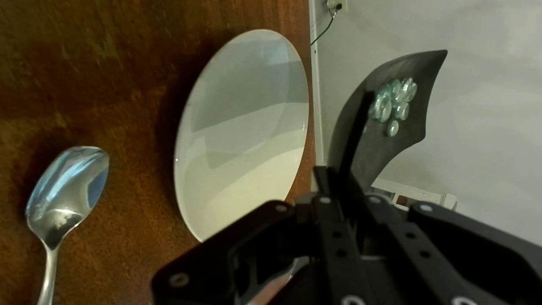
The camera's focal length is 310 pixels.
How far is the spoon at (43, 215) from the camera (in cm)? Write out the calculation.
Physical size ≈ 3.1 cm
Edge pixels: (25, 207), (73, 228)
Apparent size = √((73 − 25)² + (228 − 207)²) = 52 px
Depth = focal length × physical size ÷ apparent size = 310 × 3.1 ÷ 52 = 18.5 cm
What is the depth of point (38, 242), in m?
0.188
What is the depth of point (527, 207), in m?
1.827
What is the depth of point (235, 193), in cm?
33.8
